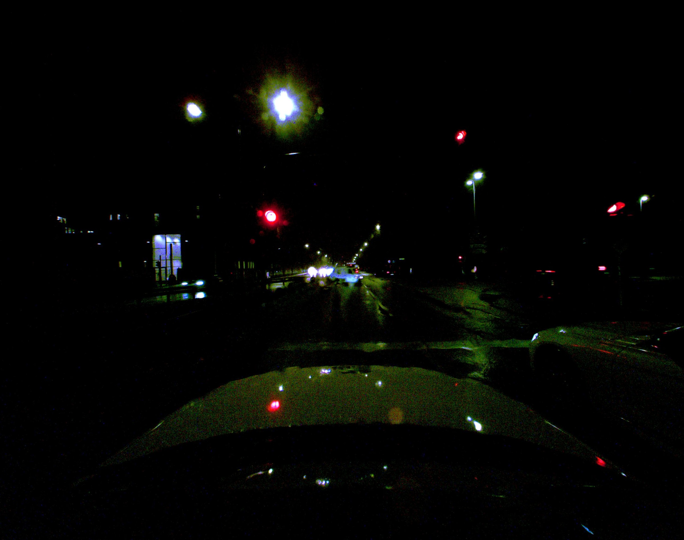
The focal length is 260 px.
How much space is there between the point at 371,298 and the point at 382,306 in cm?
279

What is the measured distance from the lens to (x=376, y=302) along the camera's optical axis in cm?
1147

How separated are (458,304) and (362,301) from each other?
13.5ft

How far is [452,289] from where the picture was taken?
16.9m

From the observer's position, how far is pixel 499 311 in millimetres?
8742

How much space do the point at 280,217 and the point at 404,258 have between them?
39021 millimetres

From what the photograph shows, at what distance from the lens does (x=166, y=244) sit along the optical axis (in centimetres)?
2830

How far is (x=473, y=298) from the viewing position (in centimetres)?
1240

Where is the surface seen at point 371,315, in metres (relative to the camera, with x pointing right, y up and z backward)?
(0.85, -1.55, -8.59)

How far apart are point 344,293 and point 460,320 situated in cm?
1642

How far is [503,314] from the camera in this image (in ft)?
26.3

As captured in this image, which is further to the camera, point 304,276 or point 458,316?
point 304,276

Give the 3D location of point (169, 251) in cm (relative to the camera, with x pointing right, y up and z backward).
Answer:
(-1972, 184, -2840)

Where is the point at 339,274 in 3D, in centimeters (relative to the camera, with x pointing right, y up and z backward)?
(-70, -59, -2361)

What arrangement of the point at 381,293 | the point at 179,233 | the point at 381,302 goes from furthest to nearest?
the point at 179,233
the point at 381,293
the point at 381,302

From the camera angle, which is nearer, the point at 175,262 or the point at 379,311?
the point at 379,311

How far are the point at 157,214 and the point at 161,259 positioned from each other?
20.3 metres

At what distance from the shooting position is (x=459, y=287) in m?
18.5

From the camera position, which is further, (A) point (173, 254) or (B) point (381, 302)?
(A) point (173, 254)

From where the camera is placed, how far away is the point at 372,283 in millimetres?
24156

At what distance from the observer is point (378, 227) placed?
56129 mm

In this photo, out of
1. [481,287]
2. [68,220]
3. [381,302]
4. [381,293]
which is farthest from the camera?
[481,287]

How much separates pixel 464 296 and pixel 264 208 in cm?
1034
